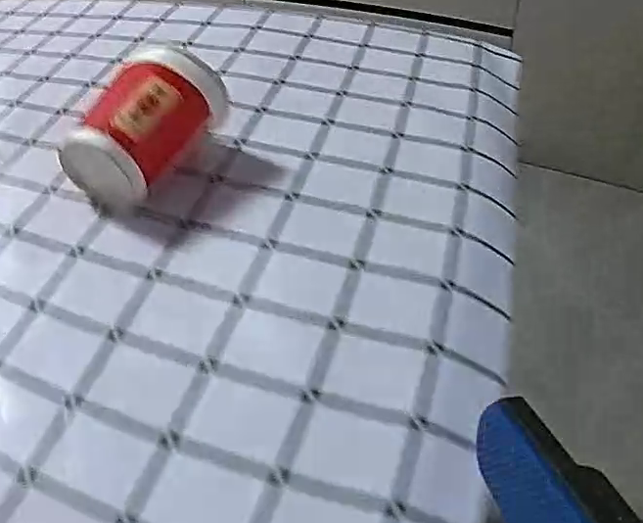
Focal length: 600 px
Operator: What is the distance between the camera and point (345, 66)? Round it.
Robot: It's roughly 0.42 m from the lens.
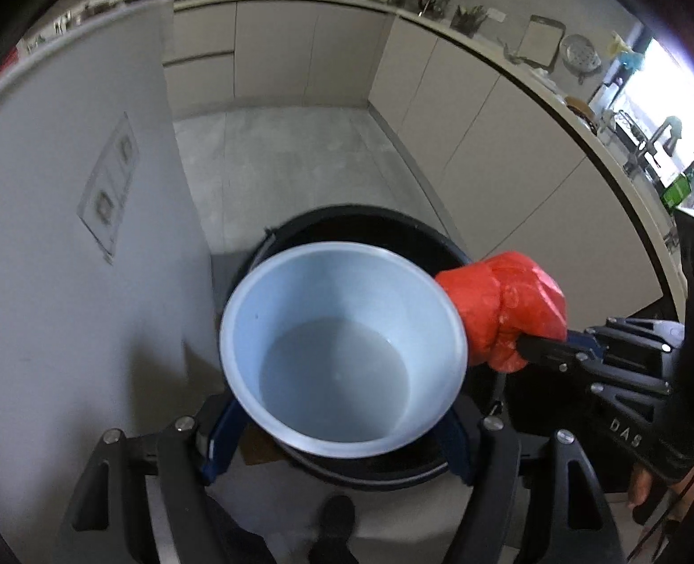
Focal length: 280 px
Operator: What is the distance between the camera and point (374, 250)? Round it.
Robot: It's roughly 0.11 m from the lens.
